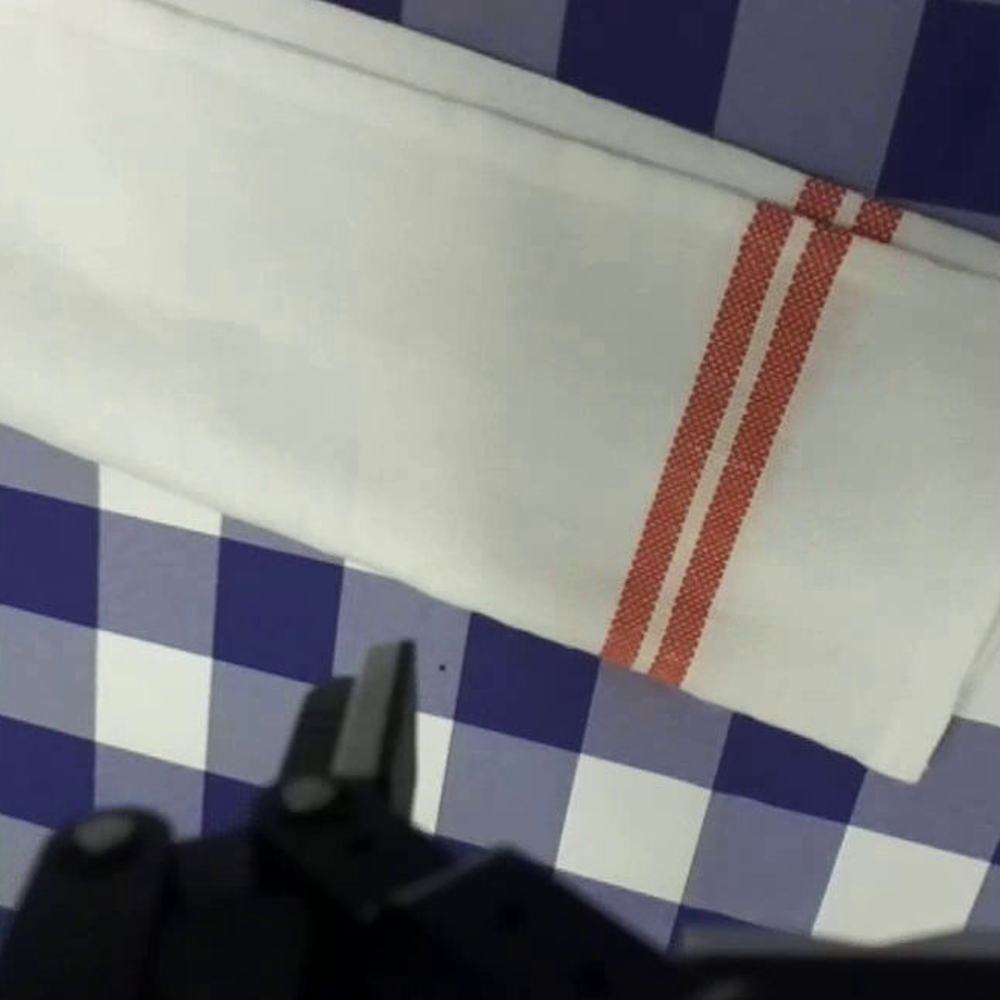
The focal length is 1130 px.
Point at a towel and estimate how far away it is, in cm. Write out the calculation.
Pixel: (585, 386)
Opposite edges: (206, 502), (373, 72)
Apparent span = √((373 - 206)² + (502 - 72)²) = 461 px
True span ≈ 13.2 cm
Distance from the camera = focal length · true span / apparent span = 1130 · 13.2 / 461 = 32.4 cm
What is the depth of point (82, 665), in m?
0.38
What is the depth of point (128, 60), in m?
0.30
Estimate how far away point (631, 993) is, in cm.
8.3
